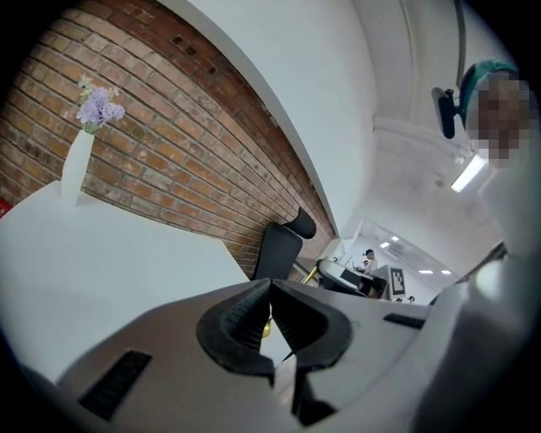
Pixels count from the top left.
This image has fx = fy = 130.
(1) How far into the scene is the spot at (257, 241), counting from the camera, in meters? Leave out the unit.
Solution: 0.960
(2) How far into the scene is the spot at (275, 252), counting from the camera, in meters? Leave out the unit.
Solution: 0.887
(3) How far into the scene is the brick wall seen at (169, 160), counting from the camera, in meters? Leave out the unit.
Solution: 0.387
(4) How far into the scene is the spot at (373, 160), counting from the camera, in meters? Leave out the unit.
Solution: 1.946
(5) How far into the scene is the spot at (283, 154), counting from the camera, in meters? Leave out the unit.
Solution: 0.739
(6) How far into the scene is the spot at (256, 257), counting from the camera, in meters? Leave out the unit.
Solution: 1.053
